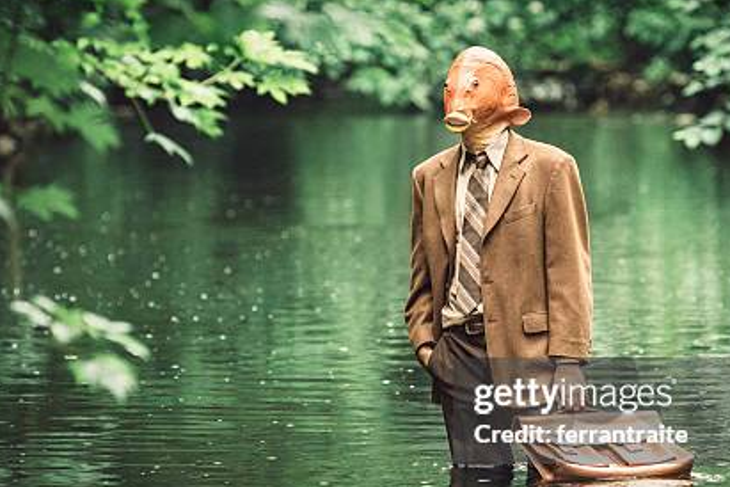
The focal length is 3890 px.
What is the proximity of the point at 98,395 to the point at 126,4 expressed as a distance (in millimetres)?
11763

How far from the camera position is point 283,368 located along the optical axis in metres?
21.3

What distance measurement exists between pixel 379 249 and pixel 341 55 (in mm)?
27200

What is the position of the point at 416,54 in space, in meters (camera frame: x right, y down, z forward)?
(0.15, -0.55, 11.24)

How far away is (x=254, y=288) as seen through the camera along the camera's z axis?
96.4 feet

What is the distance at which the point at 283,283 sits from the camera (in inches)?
1186

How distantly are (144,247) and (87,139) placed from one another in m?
26.6

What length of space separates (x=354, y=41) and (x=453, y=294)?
19.3ft

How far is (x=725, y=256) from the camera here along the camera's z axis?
1321 inches

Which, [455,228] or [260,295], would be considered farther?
[260,295]

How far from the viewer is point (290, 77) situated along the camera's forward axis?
1283 centimetres

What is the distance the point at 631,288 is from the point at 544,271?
1534 centimetres

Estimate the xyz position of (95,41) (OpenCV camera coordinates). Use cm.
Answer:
(-63, -47, 909)

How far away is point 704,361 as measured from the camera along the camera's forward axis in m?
21.6

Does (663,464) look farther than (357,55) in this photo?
Yes

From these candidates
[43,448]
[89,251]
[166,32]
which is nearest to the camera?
[166,32]

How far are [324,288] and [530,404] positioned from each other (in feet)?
51.4

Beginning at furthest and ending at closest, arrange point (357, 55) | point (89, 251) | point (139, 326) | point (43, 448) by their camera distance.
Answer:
point (89, 251)
point (139, 326)
point (43, 448)
point (357, 55)

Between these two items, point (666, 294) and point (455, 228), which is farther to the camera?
point (666, 294)

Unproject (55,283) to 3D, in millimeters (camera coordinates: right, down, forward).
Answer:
(-2392, 309, 30132)

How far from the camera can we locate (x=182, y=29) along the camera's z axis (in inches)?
315

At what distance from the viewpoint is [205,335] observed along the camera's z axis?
2426 centimetres

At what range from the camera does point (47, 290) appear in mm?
29164
